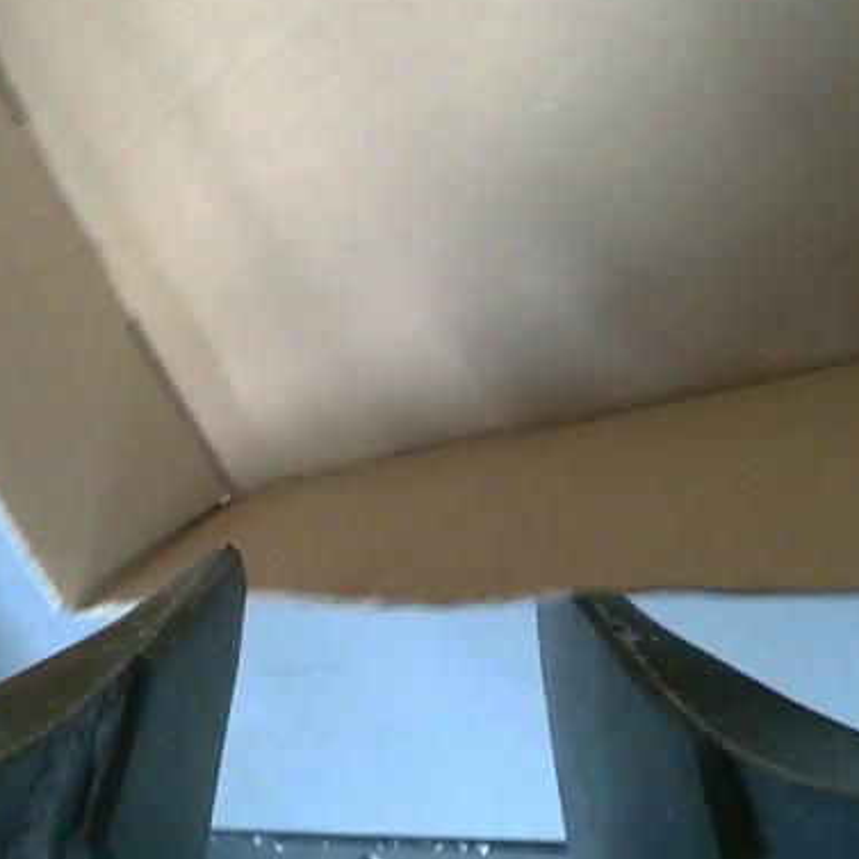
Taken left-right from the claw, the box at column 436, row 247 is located 0.9 cm to the right.
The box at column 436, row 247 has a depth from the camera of 18.3 cm.
